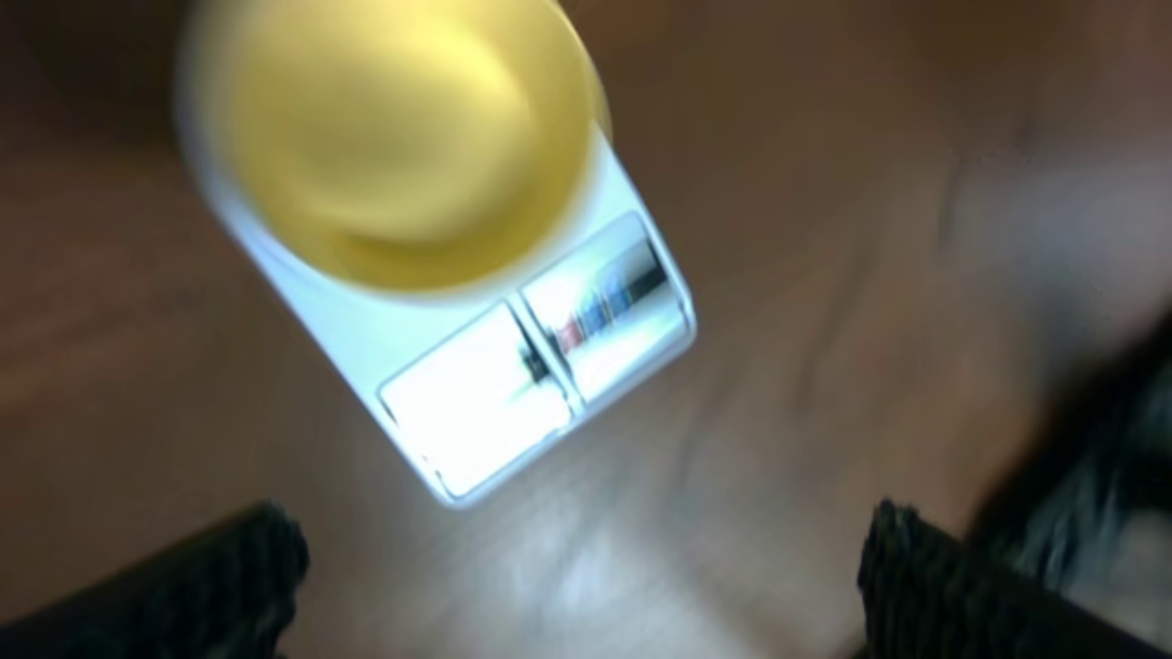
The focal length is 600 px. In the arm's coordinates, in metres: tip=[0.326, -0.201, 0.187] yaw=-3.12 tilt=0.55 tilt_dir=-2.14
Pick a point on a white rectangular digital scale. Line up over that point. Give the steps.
White rectangular digital scale: pixel (482, 367)
Spot straight below the gripper: (456, 404)
Gap right in the picture ≈ 0.011 m
Gap up in the picture ≈ 0.016 m
Picture right, in the arm's axes = (cos(yaw), sin(yaw)) = (cos(-3.12), sin(-3.12)) = (-1.000, -0.022)
Picture up, in the arm's axes = (-sin(yaw), cos(yaw)) = (0.022, -1.000)
Move = gap right × picture right + gap up × picture up = 0.011 × (-1.000, -0.022) + 0.016 × (0.022, -1.000) = (-0.011, -0.016) m
New position = tip + move = (0.326, -0.201) + (-0.011, -0.016) = (0.315, -0.217) m
Distance to move = √((-0.011)² + (-0.016)²) = 0.019 m
Lined up already (within 0.02 m)? 0.019 < 0.02, so yes
